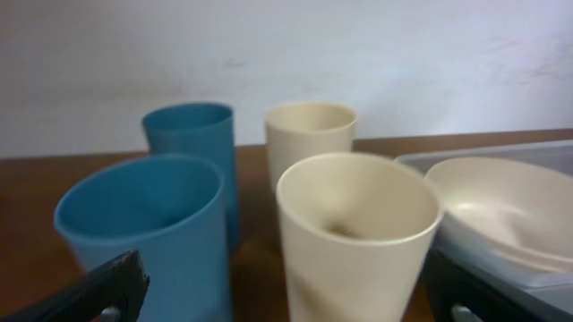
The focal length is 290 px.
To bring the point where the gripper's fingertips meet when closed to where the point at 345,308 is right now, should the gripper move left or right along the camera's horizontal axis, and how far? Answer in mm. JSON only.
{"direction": "right", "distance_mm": 32}

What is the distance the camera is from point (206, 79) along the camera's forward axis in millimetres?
567

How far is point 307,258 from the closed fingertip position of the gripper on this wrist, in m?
0.05

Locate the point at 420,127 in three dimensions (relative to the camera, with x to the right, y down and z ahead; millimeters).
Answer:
(300, -77, 651)

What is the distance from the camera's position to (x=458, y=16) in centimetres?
54.6

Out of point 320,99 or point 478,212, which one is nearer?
point 478,212

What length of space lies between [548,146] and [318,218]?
35.2 cm

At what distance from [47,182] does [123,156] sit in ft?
0.43

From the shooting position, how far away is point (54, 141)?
0.60 m

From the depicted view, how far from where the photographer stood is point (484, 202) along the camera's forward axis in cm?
35.4

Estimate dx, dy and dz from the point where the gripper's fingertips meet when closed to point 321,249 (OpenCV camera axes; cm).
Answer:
(1.7, 0.7, 4.0)

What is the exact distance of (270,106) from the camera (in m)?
0.60

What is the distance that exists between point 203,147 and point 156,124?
7.3cm

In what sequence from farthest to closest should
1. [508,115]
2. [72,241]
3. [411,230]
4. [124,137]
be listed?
1. [508,115]
2. [124,137]
3. [411,230]
4. [72,241]

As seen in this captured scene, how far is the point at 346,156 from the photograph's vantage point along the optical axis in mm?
207

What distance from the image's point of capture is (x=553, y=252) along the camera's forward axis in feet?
0.97

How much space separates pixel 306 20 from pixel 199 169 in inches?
16.94

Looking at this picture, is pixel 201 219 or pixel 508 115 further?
pixel 508 115

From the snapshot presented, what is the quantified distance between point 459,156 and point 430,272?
0.31 meters

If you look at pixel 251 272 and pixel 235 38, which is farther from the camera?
pixel 235 38

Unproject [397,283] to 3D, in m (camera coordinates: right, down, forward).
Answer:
(0.054, 0.060, 0.142)

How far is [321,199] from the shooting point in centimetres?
21.6

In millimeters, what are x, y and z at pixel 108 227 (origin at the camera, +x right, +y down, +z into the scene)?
(-117, 43, 189)

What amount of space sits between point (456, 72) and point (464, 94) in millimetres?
55

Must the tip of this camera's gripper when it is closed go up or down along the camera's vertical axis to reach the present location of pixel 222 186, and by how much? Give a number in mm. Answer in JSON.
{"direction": "up", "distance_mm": 19}

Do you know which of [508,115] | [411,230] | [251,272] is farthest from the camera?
[508,115]

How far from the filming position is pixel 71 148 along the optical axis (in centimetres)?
61.0
